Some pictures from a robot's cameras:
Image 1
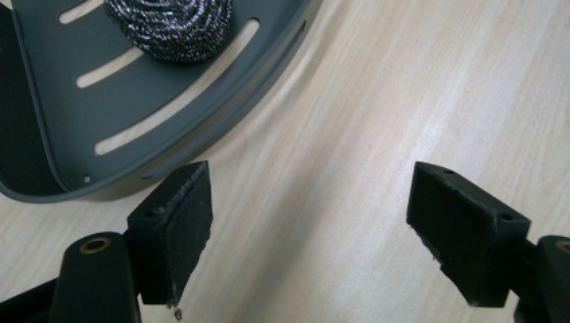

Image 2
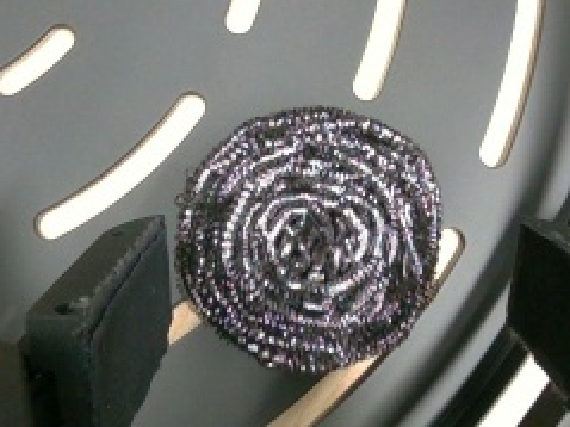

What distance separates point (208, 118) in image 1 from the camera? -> In camera coordinates, point (208, 118) in image 1 has a depth of 12.9 cm.
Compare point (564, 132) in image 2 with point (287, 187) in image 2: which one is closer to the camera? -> From the camera's viewpoint, the closer of point (564, 132) in image 2 and point (287, 187) in image 2 is point (287, 187) in image 2.
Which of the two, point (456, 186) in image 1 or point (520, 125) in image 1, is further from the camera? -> Of point (456, 186) in image 1 and point (520, 125) in image 1, the more remote from the camera is point (520, 125) in image 1.
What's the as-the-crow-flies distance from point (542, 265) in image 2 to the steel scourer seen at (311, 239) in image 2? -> As the crow flies, point (542, 265) in image 2 to the steel scourer seen at (311, 239) in image 2 is 4.2 cm.
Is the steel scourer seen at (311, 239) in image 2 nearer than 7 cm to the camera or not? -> no
